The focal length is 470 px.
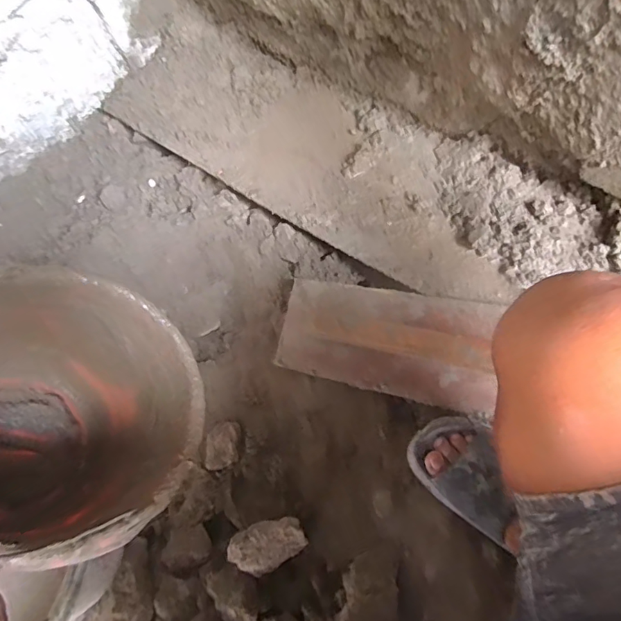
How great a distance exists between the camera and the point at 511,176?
79.1cm

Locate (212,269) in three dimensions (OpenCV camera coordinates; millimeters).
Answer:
(-181, -76, 866)

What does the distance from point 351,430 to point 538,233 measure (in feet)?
1.380

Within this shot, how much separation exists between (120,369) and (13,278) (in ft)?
0.503

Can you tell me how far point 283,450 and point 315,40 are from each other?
755 mm

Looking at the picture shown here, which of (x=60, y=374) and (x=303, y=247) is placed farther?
(x=303, y=247)

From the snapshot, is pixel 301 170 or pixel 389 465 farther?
pixel 301 170

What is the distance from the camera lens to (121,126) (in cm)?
101.6

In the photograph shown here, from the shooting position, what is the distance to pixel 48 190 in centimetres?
97.6

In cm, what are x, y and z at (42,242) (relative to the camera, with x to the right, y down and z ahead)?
(-51.3, -13.1, 90.0)

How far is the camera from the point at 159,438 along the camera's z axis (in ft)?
1.557

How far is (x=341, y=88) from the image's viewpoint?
3.107 feet

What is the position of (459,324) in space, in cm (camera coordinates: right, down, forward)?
(22.0, 2.1, 69.6)

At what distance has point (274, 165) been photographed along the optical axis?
0.881 metres

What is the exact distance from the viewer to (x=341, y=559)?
26.14 inches

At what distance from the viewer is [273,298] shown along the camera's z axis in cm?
83.8

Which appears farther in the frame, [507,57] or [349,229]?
[349,229]

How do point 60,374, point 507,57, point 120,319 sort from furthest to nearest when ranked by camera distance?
point 507,57 > point 60,374 > point 120,319

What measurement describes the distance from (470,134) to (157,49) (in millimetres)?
715

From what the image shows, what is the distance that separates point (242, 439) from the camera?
72.9cm

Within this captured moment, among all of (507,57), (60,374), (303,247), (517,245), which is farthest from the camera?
(303,247)

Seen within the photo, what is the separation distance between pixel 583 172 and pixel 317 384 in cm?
52.5

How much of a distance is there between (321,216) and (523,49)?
0.373m
